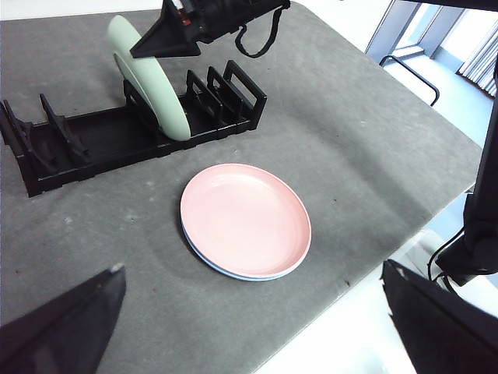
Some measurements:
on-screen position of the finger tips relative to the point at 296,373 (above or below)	above
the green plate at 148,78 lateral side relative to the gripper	left
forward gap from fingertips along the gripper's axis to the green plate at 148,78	37.4 centimetres
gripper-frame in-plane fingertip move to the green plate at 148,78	left by 13.9 centimetres; up by 4.3 centimetres
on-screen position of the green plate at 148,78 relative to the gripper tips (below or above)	above
